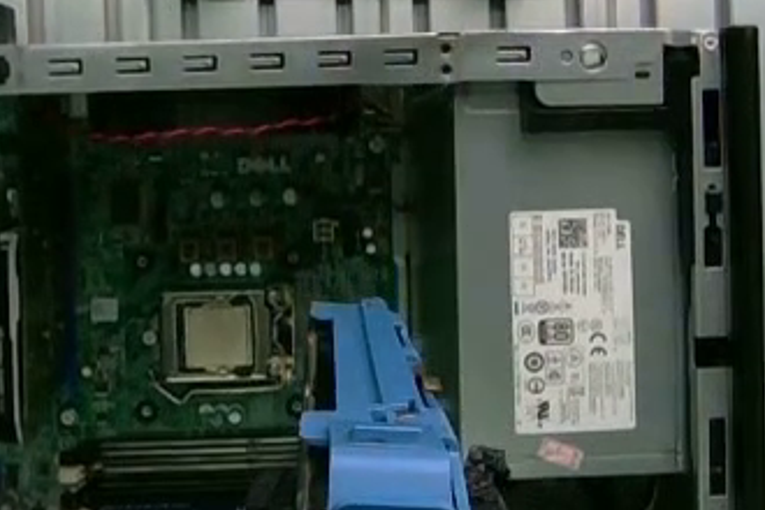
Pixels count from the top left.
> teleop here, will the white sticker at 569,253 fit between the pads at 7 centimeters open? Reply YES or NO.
YES
